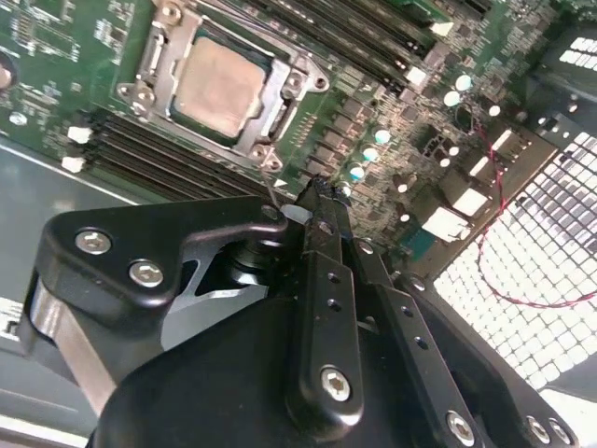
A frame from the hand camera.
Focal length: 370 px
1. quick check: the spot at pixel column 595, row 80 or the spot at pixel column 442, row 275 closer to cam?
spot at pixel column 595, row 80
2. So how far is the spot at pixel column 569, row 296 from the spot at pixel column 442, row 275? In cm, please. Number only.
7.9
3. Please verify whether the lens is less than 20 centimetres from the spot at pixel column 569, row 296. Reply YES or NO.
YES
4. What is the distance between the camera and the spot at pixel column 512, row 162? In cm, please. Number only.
20.7
